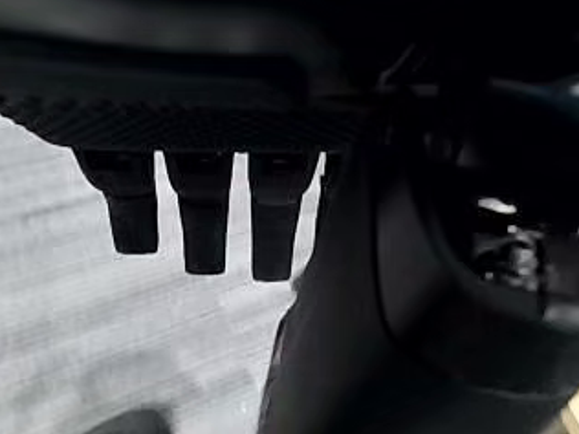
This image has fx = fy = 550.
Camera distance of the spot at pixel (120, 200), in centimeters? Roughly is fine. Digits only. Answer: 15
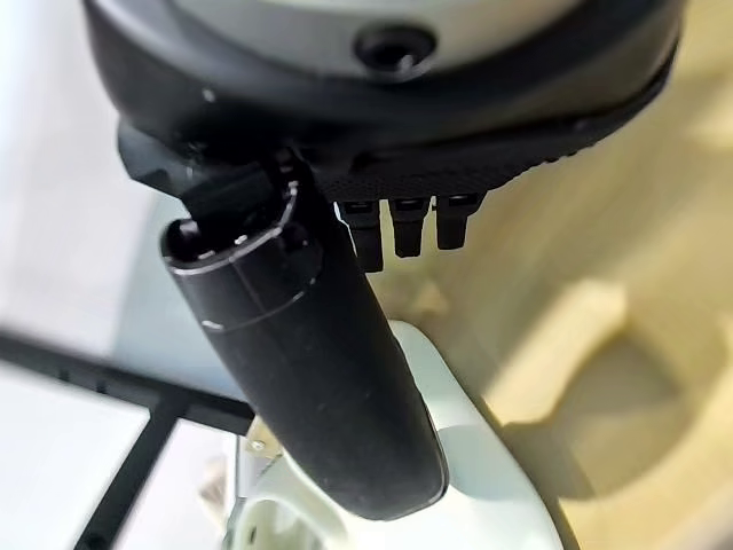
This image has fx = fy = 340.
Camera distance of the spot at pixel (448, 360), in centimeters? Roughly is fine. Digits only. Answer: 22
